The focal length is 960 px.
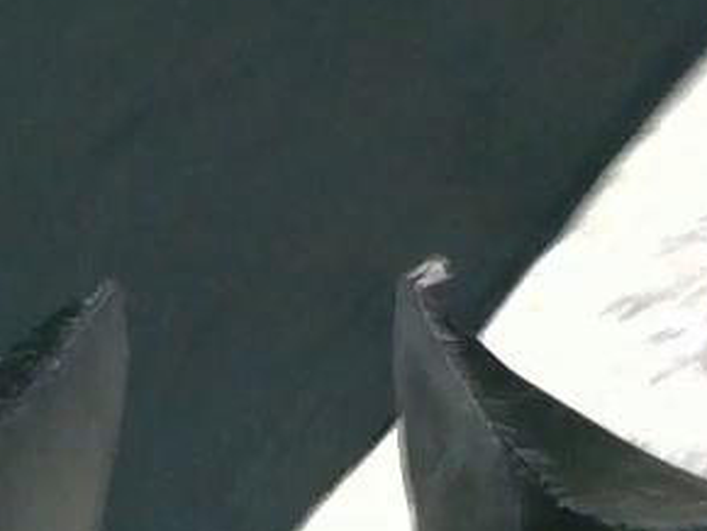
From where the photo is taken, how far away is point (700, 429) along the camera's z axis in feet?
0.828

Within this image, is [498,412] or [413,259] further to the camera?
[413,259]

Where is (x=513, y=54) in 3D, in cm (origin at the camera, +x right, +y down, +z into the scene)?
(3.7, -4.9, 22.3)

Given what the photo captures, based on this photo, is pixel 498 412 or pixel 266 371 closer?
pixel 498 412

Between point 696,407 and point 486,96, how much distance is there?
3.80 inches

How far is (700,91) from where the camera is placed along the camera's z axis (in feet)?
0.738

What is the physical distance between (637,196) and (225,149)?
0.100 m

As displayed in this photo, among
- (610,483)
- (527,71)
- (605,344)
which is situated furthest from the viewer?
(605,344)

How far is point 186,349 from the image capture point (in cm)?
25.3

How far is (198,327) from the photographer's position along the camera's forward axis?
0.251m

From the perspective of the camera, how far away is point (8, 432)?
0.296 ft

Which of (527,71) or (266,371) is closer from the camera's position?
(527,71)

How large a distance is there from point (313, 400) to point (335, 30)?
0.096 meters

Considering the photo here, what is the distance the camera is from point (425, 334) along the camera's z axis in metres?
0.123

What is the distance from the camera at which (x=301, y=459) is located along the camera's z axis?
0.260 meters

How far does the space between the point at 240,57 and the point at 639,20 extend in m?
0.093

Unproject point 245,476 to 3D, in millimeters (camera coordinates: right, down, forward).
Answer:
(-30, 57, 263)

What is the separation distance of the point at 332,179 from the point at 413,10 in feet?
0.147

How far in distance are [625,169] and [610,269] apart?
2.5 cm

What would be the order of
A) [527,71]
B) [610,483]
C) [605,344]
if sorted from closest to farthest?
[610,483], [527,71], [605,344]

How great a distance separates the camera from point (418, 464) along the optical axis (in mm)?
120

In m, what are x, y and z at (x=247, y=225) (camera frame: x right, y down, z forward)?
(-0.027, -0.010, 0.241)

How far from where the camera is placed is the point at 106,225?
9.60 inches
